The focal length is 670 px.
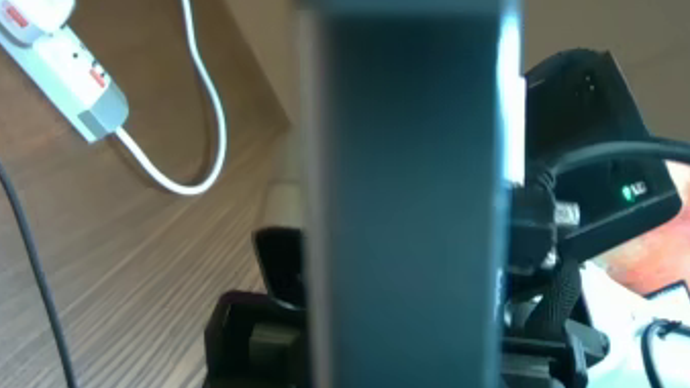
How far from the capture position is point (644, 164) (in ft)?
0.682

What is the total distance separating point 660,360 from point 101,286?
1.445ft

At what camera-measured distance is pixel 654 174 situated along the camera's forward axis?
0.210 m

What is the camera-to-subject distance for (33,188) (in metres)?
0.553

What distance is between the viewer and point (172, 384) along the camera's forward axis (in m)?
0.609

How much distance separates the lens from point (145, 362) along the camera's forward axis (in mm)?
593

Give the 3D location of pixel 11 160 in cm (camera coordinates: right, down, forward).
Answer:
(-25.4, -2.7, 54.3)

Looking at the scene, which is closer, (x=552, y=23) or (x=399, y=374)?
(x=399, y=374)

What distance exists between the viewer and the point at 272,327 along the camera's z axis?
18.0cm

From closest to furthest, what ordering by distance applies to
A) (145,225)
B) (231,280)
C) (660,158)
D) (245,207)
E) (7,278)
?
(660,158) < (7,278) < (145,225) < (231,280) < (245,207)

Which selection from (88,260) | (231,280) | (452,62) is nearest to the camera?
(452,62)

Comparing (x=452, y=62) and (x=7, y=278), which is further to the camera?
(x=7, y=278)

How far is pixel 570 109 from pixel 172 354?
496 millimetres

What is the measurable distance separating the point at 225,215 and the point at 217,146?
8.9 centimetres

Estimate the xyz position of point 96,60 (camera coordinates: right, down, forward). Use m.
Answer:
(-0.237, -0.131, 0.668)

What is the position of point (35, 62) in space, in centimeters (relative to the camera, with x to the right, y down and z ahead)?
(-25.3, -11.0, 57.7)

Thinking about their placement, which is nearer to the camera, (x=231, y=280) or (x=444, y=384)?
(x=444, y=384)

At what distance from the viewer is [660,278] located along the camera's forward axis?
2.623 meters

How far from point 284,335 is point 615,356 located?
0.197 meters

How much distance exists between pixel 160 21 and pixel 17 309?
0.402 metres

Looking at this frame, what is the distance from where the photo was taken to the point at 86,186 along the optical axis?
60.3 cm

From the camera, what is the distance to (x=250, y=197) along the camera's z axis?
2.731ft
